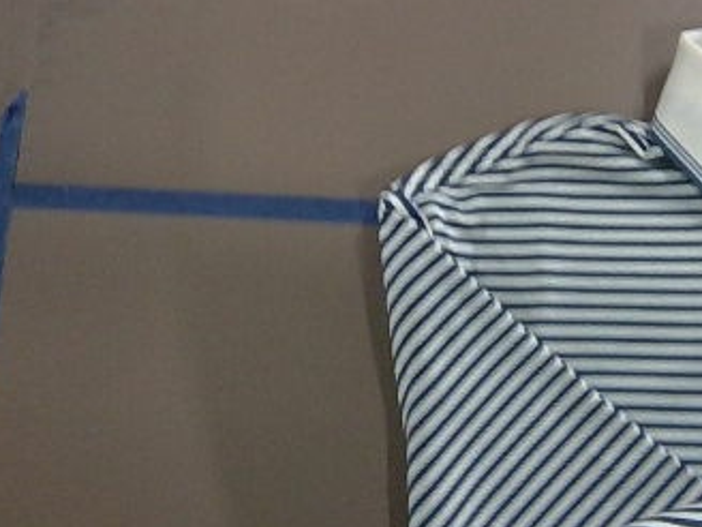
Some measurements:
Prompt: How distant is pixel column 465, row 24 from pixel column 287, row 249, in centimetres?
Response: 11.8 centimetres

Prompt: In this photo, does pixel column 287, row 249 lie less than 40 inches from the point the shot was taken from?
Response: yes

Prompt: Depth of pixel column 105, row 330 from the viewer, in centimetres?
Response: 39.3 centimetres

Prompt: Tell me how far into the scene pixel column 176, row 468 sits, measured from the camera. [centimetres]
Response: 38.1 centimetres

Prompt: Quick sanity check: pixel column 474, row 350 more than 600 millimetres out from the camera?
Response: no

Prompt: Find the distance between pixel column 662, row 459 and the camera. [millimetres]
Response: 363 millimetres

